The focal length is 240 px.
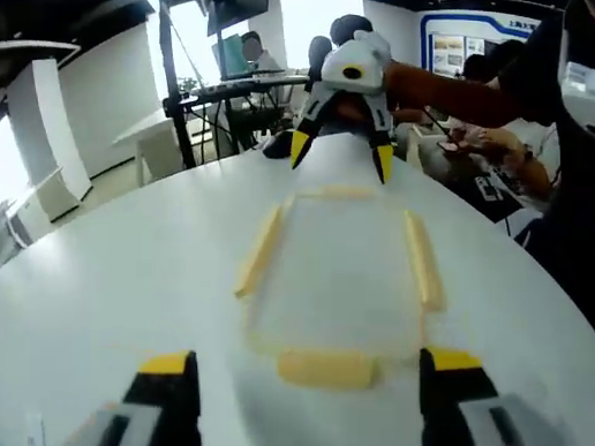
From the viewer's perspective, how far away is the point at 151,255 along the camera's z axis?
259mm

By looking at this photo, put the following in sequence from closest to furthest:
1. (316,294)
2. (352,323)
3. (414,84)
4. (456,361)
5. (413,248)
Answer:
(456,361) < (352,323) < (316,294) < (413,248) < (414,84)

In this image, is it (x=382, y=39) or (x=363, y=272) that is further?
(x=382, y=39)

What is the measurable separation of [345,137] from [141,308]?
49.6cm

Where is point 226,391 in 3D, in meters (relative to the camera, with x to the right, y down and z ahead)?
(-0.050, 0.114, 0.131)

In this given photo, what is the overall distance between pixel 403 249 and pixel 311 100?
222 mm

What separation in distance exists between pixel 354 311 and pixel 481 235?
0.18 m

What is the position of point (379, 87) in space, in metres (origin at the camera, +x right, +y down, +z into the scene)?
(0.104, -0.178, 0.265)

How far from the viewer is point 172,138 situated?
1.88 meters

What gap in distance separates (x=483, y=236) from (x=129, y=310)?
15.59 inches

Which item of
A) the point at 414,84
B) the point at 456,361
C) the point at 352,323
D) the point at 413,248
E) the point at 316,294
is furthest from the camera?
the point at 414,84

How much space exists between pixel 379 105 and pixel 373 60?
0.07 m

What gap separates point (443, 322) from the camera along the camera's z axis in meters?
0.15

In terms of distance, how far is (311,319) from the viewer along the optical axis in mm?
174

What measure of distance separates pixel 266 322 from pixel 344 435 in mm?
103

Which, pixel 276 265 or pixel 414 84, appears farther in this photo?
pixel 414 84

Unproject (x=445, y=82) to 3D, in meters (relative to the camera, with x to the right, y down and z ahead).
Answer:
(0.221, -0.221, 0.272)

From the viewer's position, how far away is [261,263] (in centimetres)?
22.7

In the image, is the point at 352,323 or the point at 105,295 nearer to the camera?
the point at 352,323

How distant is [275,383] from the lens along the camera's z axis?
0.14 meters

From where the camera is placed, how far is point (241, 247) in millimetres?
252

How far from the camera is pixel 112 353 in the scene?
0.15 meters

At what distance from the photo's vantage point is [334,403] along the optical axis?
11.9cm
